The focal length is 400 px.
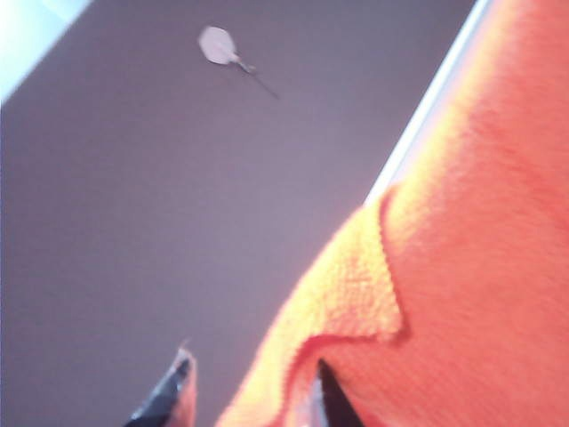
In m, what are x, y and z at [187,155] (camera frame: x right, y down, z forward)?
(-0.092, -0.052, 0.352)

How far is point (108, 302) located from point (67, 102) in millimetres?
158

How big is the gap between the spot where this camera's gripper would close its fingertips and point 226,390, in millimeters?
329

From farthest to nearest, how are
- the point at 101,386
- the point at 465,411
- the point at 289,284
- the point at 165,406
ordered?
the point at 289,284 > the point at 101,386 > the point at 465,411 > the point at 165,406

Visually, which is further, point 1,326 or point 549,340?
point 1,326

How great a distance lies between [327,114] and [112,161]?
0.219m

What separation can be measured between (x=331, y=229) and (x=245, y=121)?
15.0cm

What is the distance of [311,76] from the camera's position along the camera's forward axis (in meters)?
0.412

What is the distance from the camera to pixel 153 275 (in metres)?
0.345

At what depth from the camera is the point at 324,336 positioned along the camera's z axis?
0.099 metres

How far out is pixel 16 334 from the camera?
29.6 cm

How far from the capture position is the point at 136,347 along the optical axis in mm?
342

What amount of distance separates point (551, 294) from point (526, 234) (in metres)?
0.018

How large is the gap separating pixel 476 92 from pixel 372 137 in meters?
0.353

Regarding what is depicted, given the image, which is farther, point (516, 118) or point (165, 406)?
point (516, 118)

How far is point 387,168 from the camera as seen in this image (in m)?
0.483

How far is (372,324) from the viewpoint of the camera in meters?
0.100

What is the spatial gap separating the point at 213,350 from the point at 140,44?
27.5cm

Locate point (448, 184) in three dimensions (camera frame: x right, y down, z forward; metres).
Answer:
(0.042, -0.008, 0.109)

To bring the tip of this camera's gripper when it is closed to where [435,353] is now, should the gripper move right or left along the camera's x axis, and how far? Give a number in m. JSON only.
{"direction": "right", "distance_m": 0.046}

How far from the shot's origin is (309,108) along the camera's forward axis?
1.362 ft

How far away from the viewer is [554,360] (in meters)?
0.111

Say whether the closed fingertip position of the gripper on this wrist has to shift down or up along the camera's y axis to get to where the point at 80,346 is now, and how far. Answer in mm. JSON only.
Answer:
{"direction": "down", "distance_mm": 66}

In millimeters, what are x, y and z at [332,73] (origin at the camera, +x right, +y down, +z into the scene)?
(43, -149, 427)

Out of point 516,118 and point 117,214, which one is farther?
point 117,214

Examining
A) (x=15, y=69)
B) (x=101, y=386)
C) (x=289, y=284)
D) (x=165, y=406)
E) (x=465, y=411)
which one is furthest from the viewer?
(x=289, y=284)

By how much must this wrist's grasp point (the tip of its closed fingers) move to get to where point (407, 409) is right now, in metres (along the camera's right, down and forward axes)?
(0.039, 0.012, 0.009)
